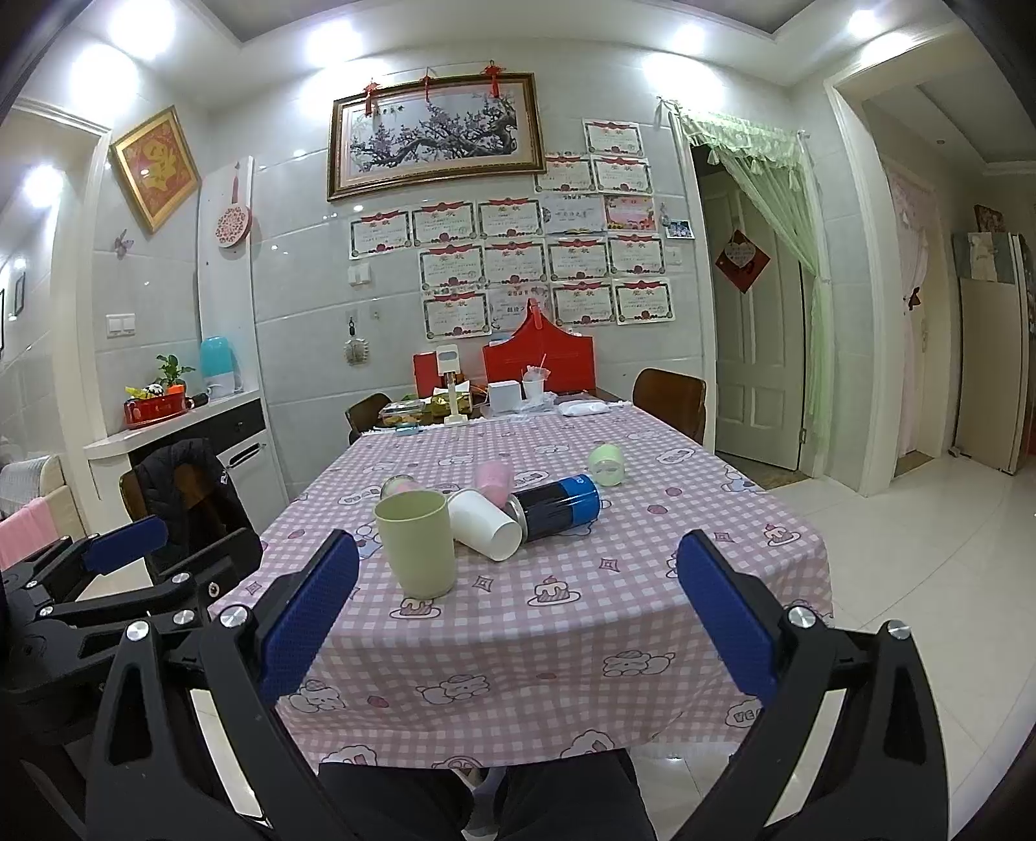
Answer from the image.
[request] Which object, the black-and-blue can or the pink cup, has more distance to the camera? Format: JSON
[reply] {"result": "pink cup"}
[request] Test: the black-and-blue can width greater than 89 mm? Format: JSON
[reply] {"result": false}
